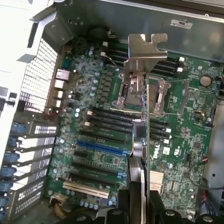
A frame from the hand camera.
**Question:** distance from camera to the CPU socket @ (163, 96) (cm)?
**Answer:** ~39.1 cm

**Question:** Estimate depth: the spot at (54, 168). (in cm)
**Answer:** ~41.0 cm

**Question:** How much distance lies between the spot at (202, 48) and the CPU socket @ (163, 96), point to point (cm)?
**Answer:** ~10.6 cm

